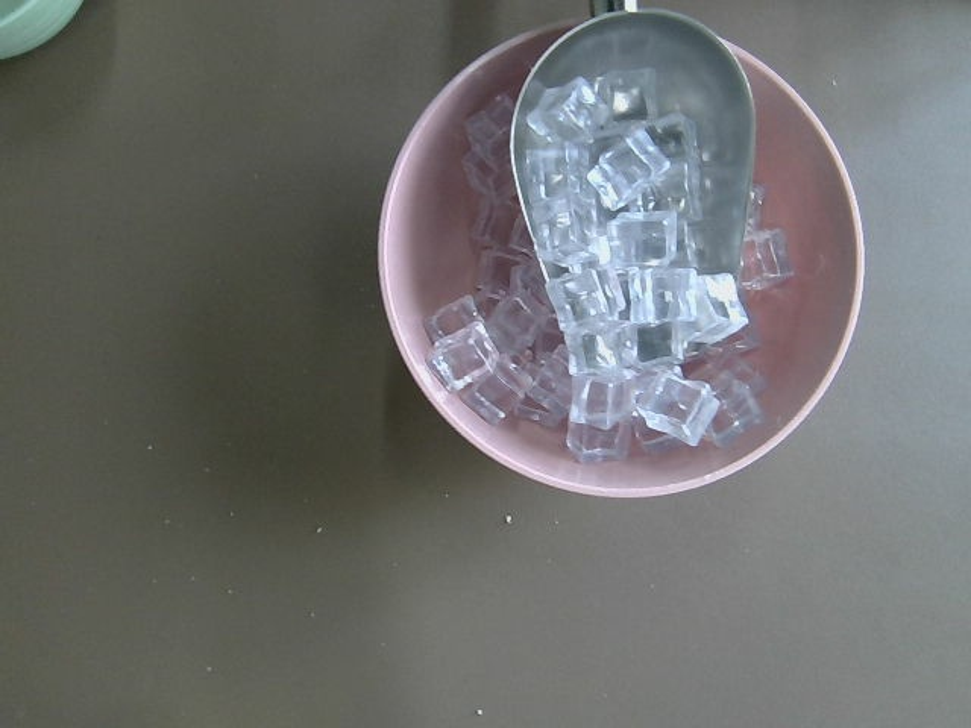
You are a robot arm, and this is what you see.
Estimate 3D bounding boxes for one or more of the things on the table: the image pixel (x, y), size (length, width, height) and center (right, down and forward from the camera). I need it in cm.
- pink bowl: [806, 325]; [19.6, 18.7, 9.5]; [5.4, -3.8, 33.1] cm

